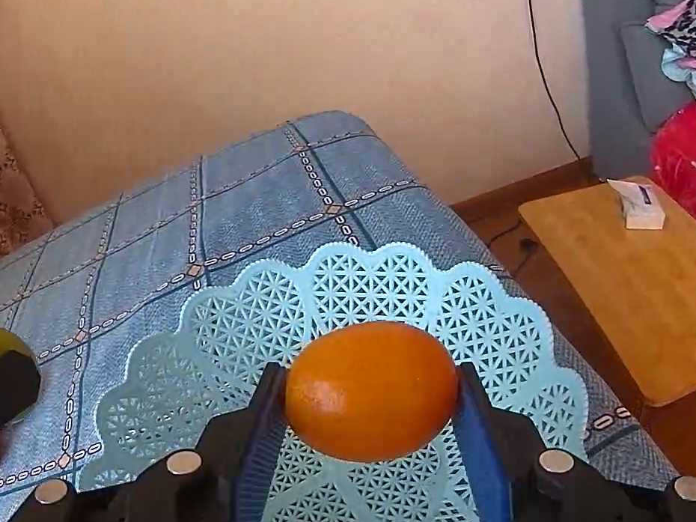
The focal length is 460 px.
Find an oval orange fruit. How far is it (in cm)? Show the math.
Location: (369, 392)
Edge pixels: (285, 391), (457, 391)
Apparent size = 457 − 285 = 172 px
Actual size ≈ 4.1 cm
Distance = focal length × actual size / apparent size = 460 × 4.1 / 172 = 11.0 cm
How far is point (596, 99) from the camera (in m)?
1.31
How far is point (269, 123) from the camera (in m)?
1.17
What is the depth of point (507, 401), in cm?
19.5
